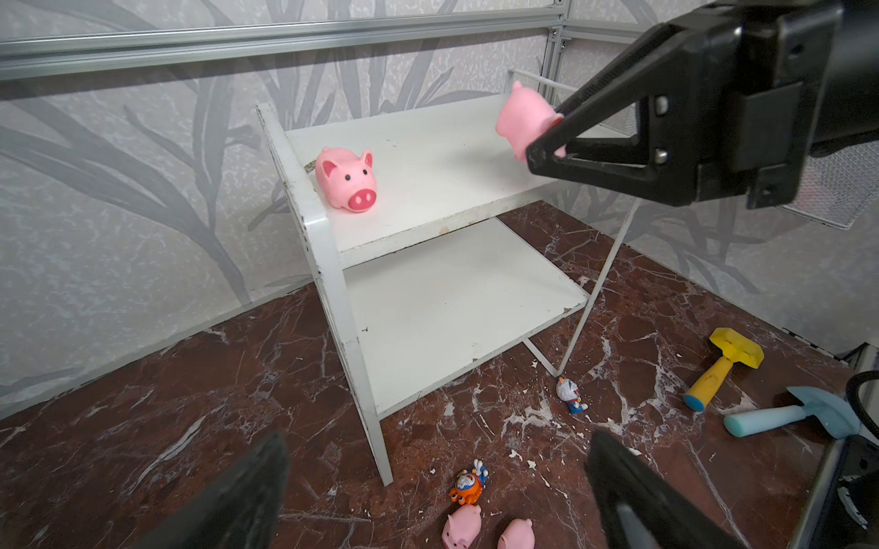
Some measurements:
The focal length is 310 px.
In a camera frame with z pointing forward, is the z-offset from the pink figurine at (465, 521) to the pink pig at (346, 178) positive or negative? Negative
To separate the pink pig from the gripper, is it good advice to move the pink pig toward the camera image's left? Yes
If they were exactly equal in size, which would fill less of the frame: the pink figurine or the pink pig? The pink figurine
